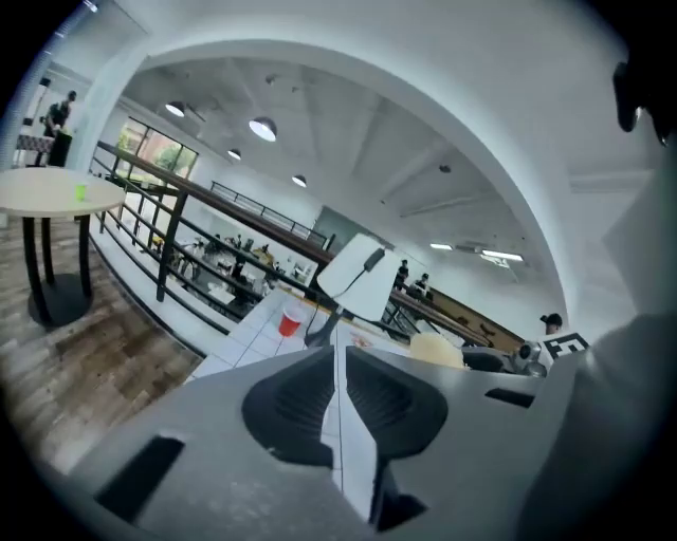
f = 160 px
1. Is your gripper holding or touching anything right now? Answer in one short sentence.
No, nothing appears to be held in the gripper.
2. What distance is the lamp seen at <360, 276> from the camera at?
Around 36 centimetres.
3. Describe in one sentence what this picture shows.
A fisheye wrist-camera view shows a gripper above a white tiled surface with a red cup, beside a dark railing overlooking a large white room with people and hanging lights.
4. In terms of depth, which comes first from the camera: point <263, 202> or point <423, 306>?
Point <423, 306>.
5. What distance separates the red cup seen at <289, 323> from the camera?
Around 44 centimetres.
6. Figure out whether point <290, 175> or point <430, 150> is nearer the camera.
Point <430, 150>.
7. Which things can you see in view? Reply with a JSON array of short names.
["round table", "green cup", "red cup", "railing", "white tiled counter", "ceiling lights", "window", "people", "wooden floor"]
